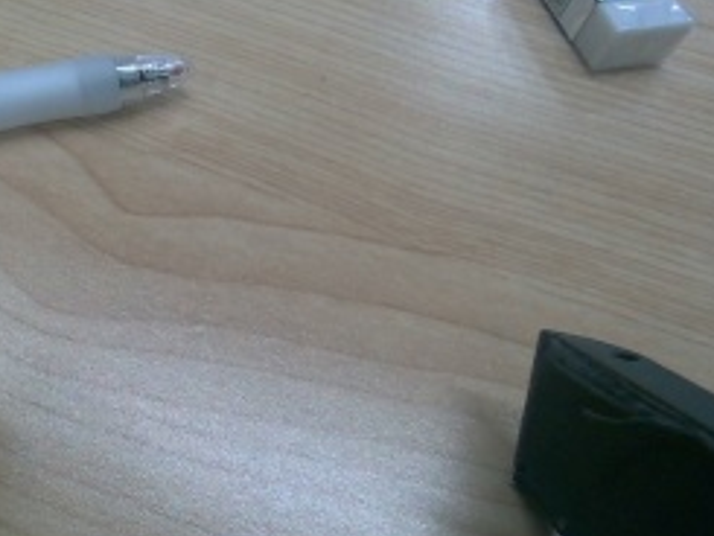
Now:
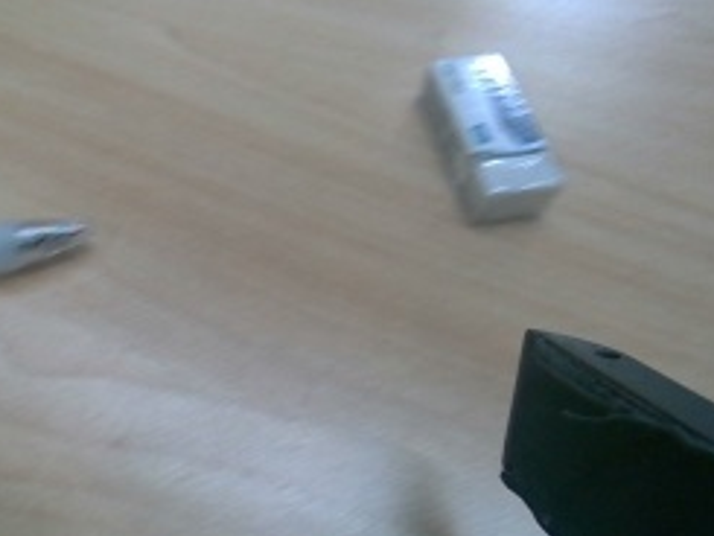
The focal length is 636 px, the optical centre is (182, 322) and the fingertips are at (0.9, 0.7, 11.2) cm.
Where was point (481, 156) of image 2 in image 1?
out of view
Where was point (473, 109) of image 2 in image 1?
out of view
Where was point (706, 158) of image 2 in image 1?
out of view
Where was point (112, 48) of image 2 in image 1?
out of view
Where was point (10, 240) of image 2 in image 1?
[110, 75]
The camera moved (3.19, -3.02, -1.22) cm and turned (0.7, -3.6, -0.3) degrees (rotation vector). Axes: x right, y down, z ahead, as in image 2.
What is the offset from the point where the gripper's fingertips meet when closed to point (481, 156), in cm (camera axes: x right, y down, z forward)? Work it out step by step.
In image 1: out of view, so can't triangulate
Depth by eye: about 14.2 cm
Right of the camera = (x - centre x) * depth / focal length = (481 - 182) * 14.2 / 636 = 6.7 cm
Down from the camera = (y - centre y) * depth / focal length = (156 - 322) * 14.2 / 636 = -3.7 cm
From the fingertips = (right, down, depth) - fingertips = (6.7, -3.7, 14.2) - (0.9, 0.7, 11.2) = (5.8, -4.4, 3.0) cm
If I closed now, would that point be between the fingertips? no
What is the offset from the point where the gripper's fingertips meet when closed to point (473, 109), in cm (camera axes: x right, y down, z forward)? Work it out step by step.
In image 1: out of view, so can't triangulate
Depth by eye: about 14.9 cm
Right of the camera = (x - centre x) * depth / focal length = (473 - 182) * 14.9 / 636 = 6.8 cm
Down from the camera = (y - centre y) * depth / focal length = (109 - 322) * 14.9 / 636 = -5.0 cm
From the fingertips = (right, down, depth) - fingertips = (6.8, -5.0, 14.9) - (0.9, 0.7, 11.2) = (5.9, -5.7, 3.7) cm
If I closed now, would that point be between the fingertips? no
